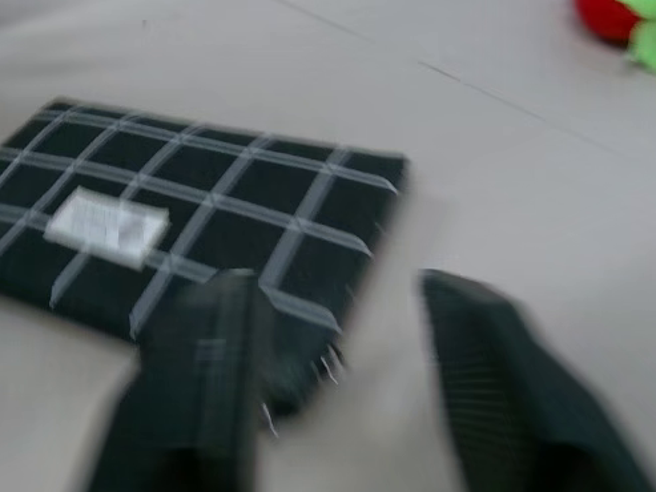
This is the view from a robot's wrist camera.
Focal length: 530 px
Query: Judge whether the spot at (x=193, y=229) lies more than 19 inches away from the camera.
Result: No.
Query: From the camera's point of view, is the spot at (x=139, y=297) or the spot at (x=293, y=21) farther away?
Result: I'd go with the spot at (x=293, y=21).
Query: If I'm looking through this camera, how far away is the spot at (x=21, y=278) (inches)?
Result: Looks like 7.7 inches.
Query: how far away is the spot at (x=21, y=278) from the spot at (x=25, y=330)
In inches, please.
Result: Somewhere around 0.9 inches.
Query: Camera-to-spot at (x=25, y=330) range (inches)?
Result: 8.1 inches from the camera.
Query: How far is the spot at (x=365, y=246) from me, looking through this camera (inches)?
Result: Approximately 8.1 inches.
